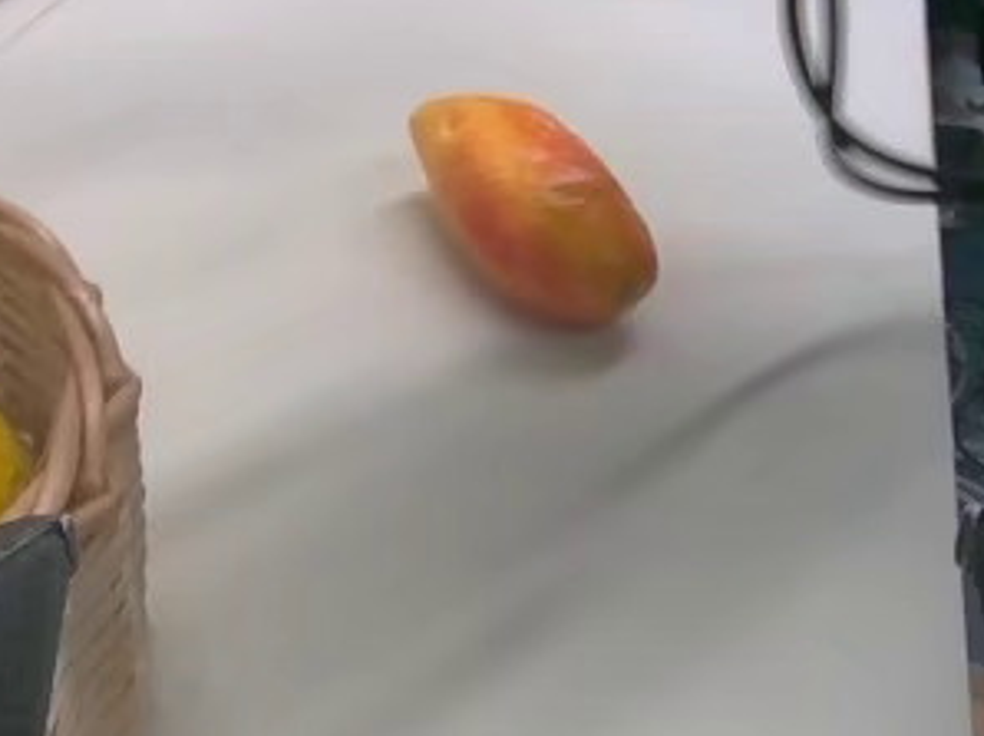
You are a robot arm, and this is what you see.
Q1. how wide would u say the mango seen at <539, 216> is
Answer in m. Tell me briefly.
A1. The true width of the mango seen at <539, 216> is 0.055 metres.

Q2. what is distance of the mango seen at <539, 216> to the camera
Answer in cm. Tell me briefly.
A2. In this image, the depth of the mango seen at <539, 216> is roughly 42.0 centimetres.

